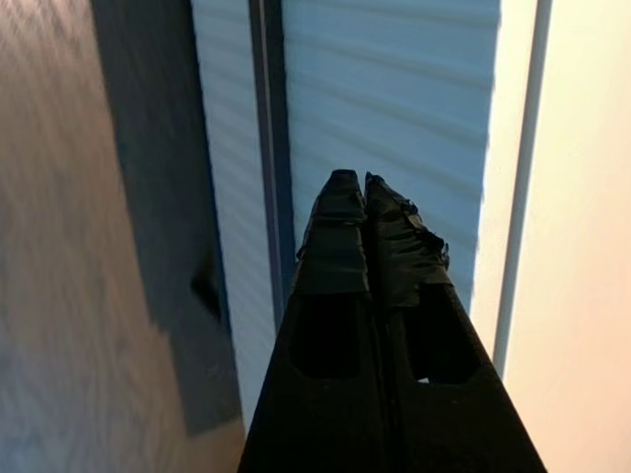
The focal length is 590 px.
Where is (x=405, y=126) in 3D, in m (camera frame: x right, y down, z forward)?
(0.040, -0.049, 0.262)

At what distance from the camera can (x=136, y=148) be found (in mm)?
572

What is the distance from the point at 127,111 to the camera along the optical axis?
1.820 ft

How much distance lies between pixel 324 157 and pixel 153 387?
0.470 metres

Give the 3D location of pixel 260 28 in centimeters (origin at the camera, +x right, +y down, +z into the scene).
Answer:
(-3.1, -11.4, 32.2)

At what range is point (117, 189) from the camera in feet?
1.896

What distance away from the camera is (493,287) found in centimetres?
26.0

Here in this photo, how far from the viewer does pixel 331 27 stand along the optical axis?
286mm

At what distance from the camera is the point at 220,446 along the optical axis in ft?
2.577

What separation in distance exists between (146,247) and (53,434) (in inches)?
9.28

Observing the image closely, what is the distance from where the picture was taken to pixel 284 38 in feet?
1.061

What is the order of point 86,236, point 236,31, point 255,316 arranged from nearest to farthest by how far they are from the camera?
1. point 236,31
2. point 255,316
3. point 86,236

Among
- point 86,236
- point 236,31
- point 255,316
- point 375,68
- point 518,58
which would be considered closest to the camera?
point 518,58

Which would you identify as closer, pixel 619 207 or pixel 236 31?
pixel 619 207

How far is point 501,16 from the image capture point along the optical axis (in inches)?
8.06

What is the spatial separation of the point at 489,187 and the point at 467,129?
25mm

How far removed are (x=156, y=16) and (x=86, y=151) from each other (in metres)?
0.141

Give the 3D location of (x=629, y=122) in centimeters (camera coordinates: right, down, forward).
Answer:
(13.8, -5.0, 26.0)

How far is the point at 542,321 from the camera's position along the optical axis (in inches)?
11.18

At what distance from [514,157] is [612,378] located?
191 millimetres

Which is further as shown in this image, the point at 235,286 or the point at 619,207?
the point at 235,286

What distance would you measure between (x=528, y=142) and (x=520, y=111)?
13 mm

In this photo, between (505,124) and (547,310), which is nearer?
(505,124)
